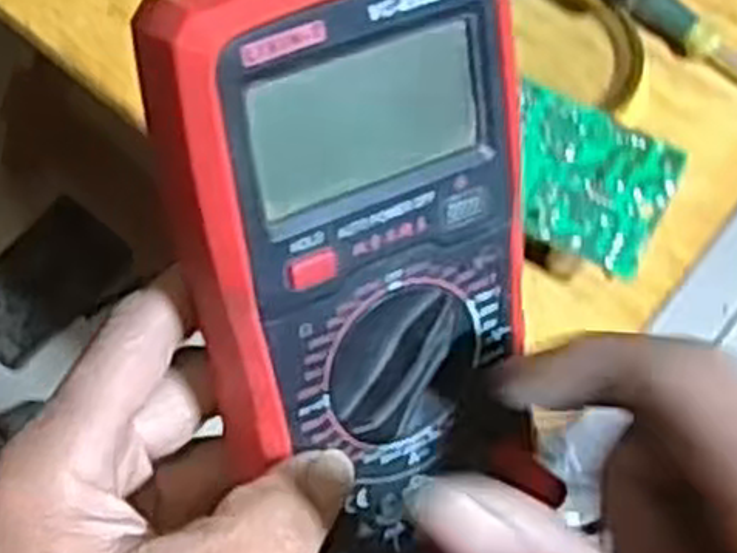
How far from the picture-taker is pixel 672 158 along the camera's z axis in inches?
18.84

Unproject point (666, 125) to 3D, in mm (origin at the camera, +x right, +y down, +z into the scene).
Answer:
(133, -70, 530)

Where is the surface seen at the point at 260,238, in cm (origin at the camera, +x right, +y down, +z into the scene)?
(-2.6, -0.9, 26.3)

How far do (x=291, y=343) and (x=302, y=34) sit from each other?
7.7 centimetres

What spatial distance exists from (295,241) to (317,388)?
41 mm

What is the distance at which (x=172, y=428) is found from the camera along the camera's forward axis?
311 mm

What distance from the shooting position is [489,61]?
281 millimetres

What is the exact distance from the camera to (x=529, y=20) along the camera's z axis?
0.540 metres

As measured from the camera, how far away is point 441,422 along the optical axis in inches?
12.47

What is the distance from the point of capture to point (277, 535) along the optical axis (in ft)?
0.883

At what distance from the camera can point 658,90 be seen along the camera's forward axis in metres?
0.538

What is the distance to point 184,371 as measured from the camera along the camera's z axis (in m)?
0.314

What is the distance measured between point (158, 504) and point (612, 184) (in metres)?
0.242

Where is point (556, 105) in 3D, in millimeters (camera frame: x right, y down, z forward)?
(78, -73, 487)

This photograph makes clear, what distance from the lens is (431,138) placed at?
283mm

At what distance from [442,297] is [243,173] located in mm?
71
